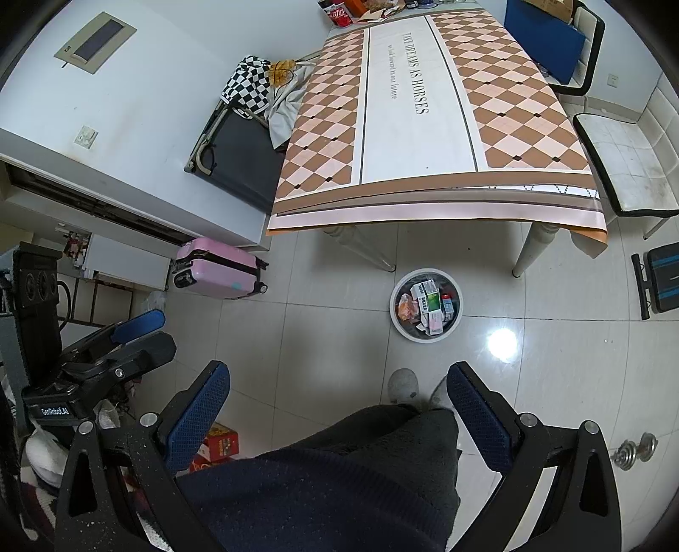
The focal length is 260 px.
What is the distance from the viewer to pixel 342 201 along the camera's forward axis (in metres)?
0.475

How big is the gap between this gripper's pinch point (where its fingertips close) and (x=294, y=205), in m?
0.460

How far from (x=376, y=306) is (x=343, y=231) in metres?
0.499

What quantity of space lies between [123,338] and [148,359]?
0.318ft

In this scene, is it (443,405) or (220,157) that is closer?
(443,405)

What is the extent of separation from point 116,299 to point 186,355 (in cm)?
150.5

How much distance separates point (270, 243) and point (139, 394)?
2455mm

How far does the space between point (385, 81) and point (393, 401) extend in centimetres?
110.9

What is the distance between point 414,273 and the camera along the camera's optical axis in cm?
84.3

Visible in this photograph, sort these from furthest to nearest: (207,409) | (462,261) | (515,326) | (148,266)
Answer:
(148,266)
(462,261)
(515,326)
(207,409)

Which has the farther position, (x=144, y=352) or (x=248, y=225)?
(x=248, y=225)

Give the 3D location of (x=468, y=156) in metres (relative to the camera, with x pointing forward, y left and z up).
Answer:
(0.373, -0.228, 0.230)

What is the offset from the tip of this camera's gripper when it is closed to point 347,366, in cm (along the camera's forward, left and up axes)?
(98.4, -4.0, -31.1)

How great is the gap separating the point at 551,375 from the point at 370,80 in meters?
1.166

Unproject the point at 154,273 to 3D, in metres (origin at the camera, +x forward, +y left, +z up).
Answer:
(1.917, 1.663, 0.124)

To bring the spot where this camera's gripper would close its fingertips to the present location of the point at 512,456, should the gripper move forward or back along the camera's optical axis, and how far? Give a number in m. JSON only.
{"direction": "back", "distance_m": 0.067}

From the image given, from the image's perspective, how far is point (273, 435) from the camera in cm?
121.3

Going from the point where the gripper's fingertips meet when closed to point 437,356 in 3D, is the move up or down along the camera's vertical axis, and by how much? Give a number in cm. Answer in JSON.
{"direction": "down", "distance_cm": 23.4}

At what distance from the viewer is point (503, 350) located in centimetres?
82.9

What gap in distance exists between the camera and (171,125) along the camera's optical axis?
811 millimetres

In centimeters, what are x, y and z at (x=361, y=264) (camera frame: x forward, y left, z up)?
(118.5, -10.4, 10.6)

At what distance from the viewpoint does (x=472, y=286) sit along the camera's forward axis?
0.938m

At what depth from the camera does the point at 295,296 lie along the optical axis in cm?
131.3

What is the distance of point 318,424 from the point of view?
43.87 inches

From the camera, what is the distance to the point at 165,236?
1735 mm

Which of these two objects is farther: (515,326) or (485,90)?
(515,326)

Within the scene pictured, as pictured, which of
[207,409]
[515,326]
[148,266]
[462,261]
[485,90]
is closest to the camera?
[207,409]
